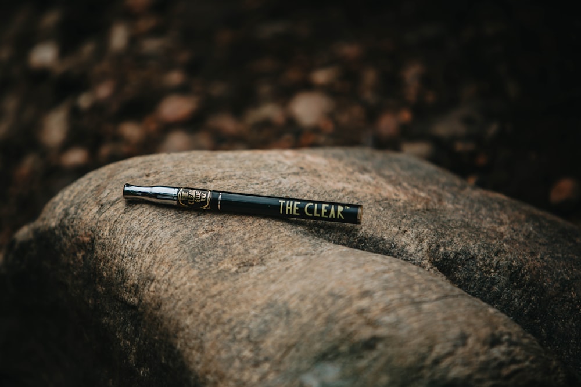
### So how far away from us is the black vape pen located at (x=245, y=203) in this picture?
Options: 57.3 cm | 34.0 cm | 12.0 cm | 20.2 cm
34.0 cm

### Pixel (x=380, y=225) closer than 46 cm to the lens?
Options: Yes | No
Yes

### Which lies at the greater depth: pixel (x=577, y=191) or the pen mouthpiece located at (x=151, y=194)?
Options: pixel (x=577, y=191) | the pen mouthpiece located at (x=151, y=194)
pixel (x=577, y=191)

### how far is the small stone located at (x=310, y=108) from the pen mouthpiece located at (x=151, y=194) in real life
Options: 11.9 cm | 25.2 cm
25.2 cm

